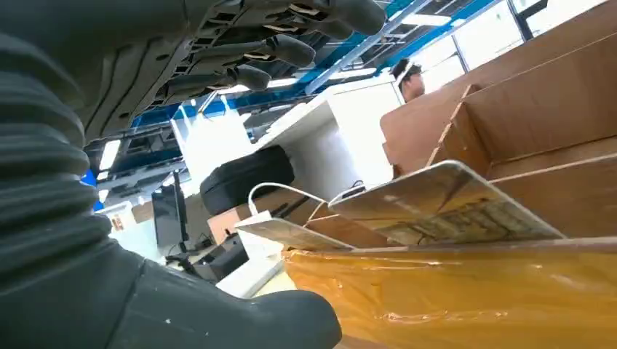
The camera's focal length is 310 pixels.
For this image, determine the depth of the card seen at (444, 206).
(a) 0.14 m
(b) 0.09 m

b

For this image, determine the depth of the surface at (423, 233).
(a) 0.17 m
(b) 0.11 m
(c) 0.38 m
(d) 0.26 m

b

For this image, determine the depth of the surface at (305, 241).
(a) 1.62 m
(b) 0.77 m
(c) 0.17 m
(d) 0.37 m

c

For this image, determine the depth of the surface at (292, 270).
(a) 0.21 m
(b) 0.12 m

a

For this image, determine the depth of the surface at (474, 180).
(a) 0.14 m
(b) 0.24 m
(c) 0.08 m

c

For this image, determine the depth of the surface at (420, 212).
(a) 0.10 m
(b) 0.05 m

a

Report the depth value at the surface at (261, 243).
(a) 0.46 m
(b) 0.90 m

a

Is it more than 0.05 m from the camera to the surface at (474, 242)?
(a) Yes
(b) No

a

